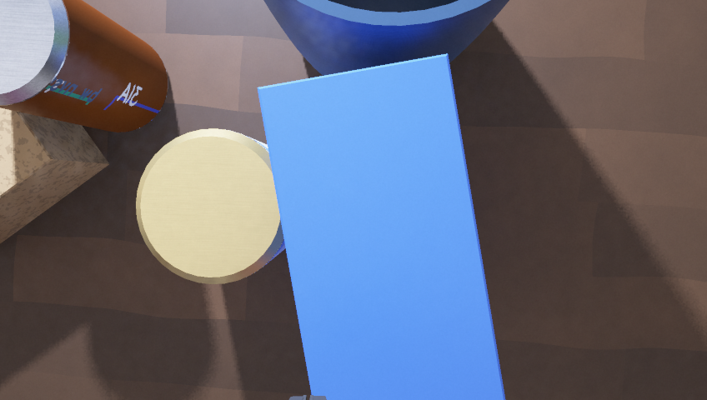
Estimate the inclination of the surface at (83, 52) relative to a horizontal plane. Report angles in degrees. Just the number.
90
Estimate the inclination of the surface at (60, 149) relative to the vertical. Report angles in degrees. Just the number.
0
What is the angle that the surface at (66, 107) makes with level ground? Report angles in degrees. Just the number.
90
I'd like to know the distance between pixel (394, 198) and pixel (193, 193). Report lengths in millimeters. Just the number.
115
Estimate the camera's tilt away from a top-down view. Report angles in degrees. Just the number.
2
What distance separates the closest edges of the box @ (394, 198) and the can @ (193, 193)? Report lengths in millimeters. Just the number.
7
